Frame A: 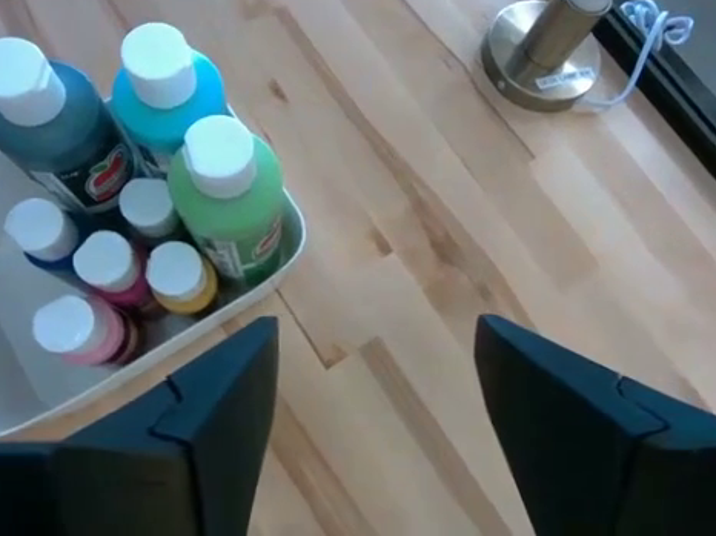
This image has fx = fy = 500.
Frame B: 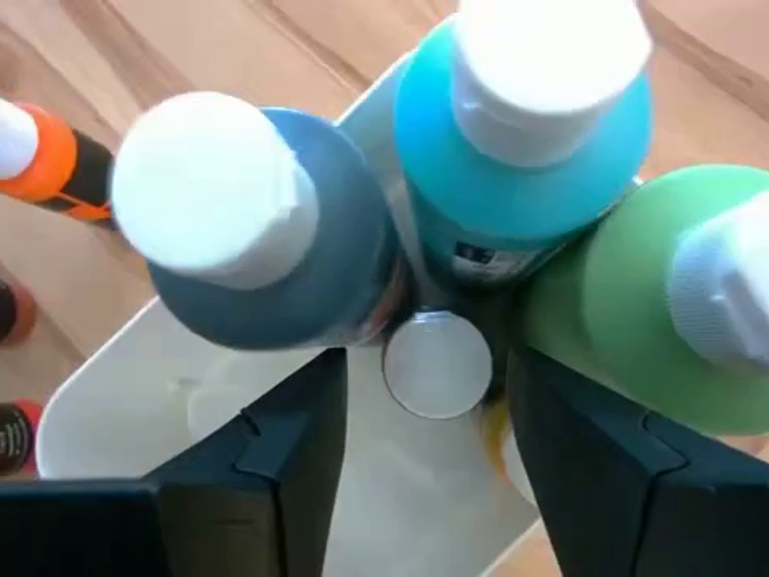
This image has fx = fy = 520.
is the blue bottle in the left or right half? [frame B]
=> right
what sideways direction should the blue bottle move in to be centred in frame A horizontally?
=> right
